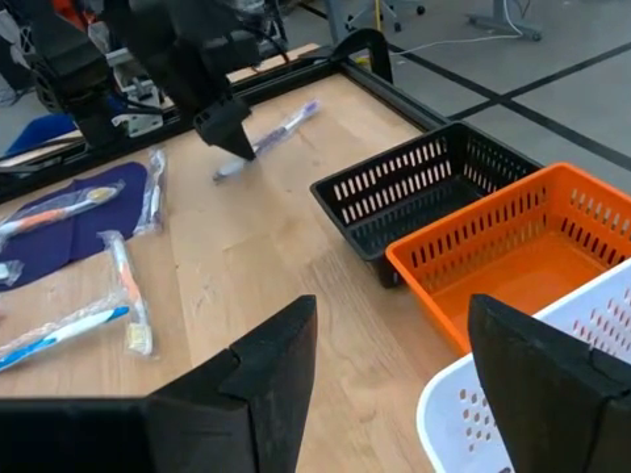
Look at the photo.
Input: From the camera's view, to reach the toothbrush seen at (x=69, y=333), which way must the black bin seen at (x=388, y=196) travel horizontally?
Options: left | right
Output: left
Input: vertically in the picture, does the toothbrush seen at (x=69, y=333) go down or up to reach the black bin seen at (x=388, y=196)?
Options: up | down
Output: up
